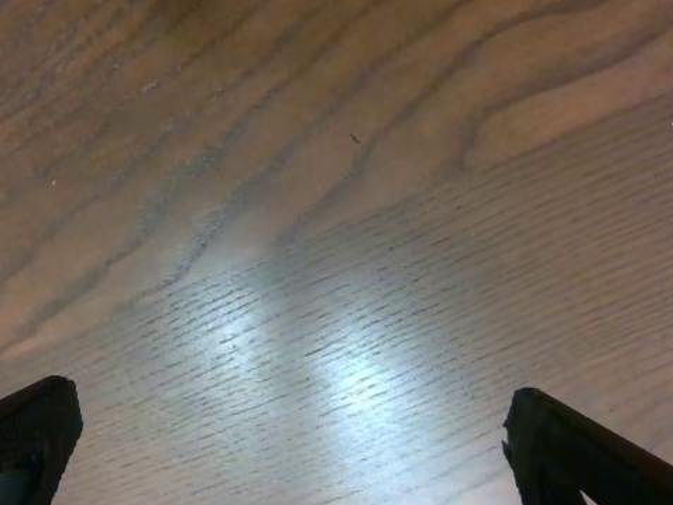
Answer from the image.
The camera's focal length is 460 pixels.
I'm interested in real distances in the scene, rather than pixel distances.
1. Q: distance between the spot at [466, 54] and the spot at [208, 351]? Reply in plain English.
From the spot at [466, 54] to the spot at [208, 351] it is 16 cm.
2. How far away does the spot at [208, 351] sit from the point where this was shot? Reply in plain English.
The z-distance from the camera to the spot at [208, 351] is 20 cm.
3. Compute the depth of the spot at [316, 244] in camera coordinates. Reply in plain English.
The spot at [316, 244] has a depth from the camera of 19 cm.
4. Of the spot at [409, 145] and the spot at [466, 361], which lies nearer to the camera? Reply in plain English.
Looking at the spot at [409, 145] and the spot at [466, 361], what sits nearer the lens is the spot at [409, 145].
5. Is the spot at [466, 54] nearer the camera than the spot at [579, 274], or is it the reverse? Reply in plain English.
Of the spot at [466, 54] and the spot at [579, 274], the one in front from the camera's view is the spot at [466, 54].
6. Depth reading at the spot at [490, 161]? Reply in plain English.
The depth of the spot at [490, 161] is 18 cm.
